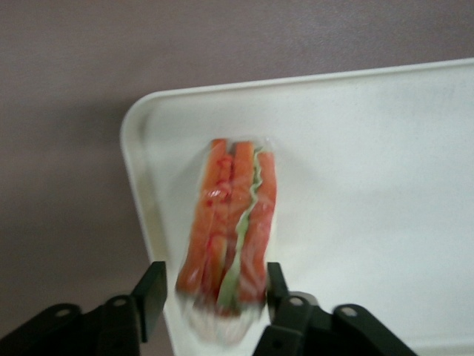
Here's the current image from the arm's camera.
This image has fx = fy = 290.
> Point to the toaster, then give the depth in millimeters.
not found
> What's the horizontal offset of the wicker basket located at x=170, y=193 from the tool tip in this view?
no wicker basket visible
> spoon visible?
no
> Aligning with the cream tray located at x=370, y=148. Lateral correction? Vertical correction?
111 millimetres right, 68 millimetres up
